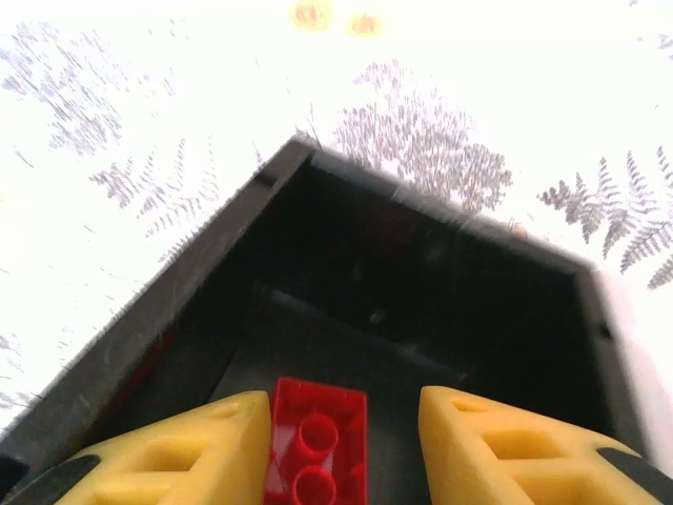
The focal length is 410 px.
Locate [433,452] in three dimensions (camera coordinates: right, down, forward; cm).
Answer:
(1.9, 4.0, 8.2)

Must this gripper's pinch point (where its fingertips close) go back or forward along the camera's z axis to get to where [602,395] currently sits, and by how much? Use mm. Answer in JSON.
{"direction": "forward", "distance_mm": 33}

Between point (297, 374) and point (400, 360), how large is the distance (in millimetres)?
56

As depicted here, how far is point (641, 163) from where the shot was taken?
0.837 ft

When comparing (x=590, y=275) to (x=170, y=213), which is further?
(x=170, y=213)

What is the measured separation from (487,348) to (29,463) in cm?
18.2

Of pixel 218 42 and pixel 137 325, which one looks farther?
pixel 218 42

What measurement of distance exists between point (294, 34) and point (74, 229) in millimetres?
199

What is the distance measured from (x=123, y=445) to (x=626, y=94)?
0.33 meters

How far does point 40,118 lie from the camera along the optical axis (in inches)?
11.01

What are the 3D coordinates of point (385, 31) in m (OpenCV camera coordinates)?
(0.033, -0.157, 0.290)

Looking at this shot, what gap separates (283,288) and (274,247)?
4.4cm

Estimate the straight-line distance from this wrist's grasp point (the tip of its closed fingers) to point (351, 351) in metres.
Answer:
0.13

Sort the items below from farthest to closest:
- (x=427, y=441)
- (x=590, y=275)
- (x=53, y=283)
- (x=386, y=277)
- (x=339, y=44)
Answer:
(x=339, y=44)
(x=53, y=283)
(x=386, y=277)
(x=590, y=275)
(x=427, y=441)

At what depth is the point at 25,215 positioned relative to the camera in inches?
10.23

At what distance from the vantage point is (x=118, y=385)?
94 mm

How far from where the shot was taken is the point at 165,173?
0.27 metres

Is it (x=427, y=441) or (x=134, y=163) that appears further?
(x=134, y=163)

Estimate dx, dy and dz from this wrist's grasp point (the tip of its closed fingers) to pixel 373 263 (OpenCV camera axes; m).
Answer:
(0.015, -0.030, 0.105)

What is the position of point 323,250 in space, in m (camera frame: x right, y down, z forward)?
(-0.008, -0.001, 0.204)

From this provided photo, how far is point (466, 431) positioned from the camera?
6.9 centimetres

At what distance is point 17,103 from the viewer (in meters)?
0.28

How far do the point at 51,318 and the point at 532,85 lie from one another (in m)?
0.34

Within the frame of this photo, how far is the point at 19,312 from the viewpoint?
24.2 cm

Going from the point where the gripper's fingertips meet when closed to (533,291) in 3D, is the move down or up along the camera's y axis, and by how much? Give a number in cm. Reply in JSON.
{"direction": "up", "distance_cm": 1.9}

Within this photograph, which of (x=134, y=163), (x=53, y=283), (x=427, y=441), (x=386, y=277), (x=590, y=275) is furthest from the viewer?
(x=134, y=163)

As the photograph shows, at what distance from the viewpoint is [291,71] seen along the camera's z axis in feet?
0.93
